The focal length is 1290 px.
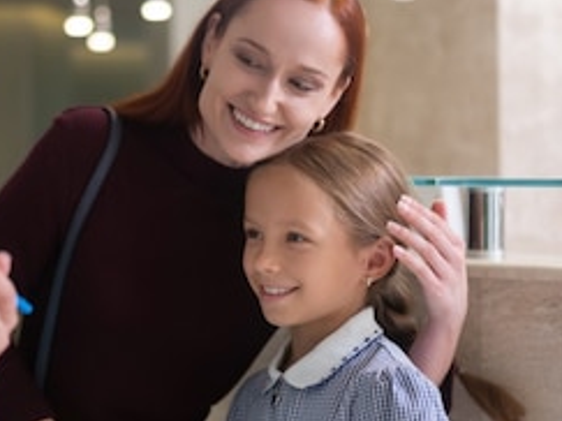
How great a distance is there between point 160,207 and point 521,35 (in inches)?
116

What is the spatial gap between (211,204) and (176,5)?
10.1 m

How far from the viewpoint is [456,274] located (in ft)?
5.58

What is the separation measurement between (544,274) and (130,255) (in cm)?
59

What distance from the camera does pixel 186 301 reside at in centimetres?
178

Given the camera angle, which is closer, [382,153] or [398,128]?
[382,153]

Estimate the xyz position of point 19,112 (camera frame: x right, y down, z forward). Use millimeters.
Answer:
(-3074, -1152, 14976)

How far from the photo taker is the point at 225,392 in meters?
1.91

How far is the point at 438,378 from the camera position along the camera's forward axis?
5.69 feet

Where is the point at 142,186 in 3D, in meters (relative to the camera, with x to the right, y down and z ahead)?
(-0.19, -0.03, 1.77)

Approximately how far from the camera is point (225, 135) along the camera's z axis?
172cm

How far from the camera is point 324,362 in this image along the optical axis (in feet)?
5.46

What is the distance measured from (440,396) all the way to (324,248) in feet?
0.82

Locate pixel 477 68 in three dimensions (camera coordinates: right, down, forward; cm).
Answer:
(68, -50, 460)

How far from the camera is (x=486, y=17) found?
4.53 meters

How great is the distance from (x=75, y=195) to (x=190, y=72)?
0.81ft

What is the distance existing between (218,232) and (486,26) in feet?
9.60

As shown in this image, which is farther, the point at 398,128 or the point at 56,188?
the point at 398,128

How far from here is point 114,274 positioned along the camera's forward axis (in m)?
1.75

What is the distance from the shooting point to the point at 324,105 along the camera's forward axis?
1.74 metres

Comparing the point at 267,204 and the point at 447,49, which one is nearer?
the point at 267,204
